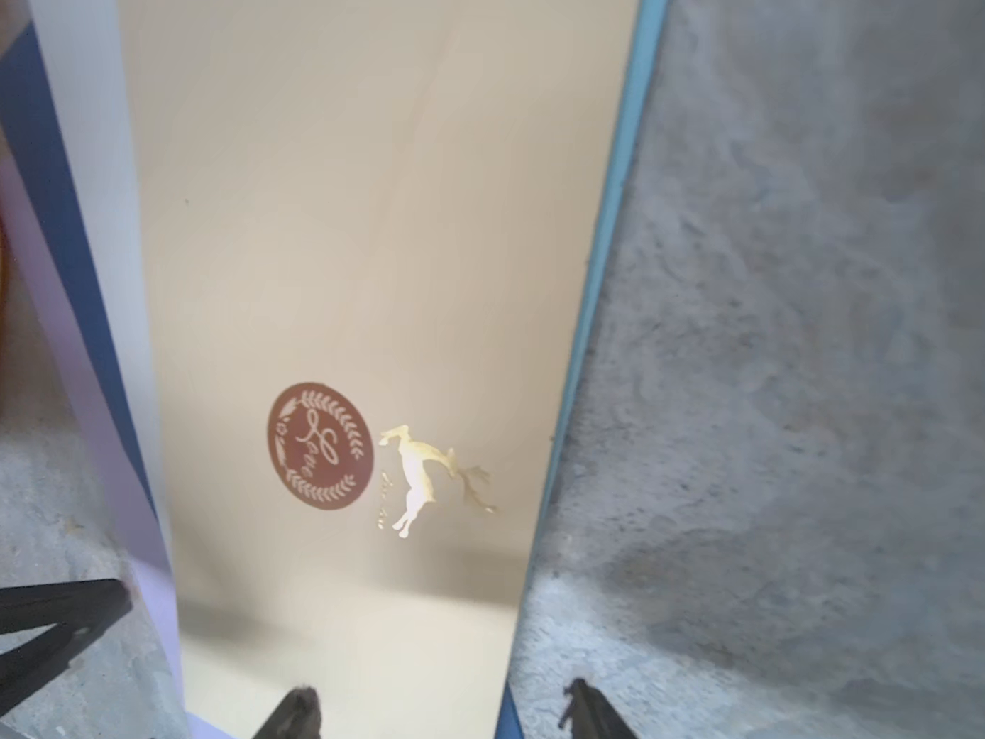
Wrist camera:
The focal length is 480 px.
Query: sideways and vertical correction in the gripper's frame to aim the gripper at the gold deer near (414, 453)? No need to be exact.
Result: 1cm to the left and 3cm up.
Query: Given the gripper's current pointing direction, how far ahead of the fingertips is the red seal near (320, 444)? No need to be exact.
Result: Around 5cm.
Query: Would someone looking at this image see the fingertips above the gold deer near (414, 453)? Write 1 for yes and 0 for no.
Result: 0.
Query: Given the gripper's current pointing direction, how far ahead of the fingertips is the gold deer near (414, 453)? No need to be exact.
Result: Around 4cm.
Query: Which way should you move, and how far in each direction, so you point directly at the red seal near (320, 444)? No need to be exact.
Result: 3cm to the left and 3cm up.
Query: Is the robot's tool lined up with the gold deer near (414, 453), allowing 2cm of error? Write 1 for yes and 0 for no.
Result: 0
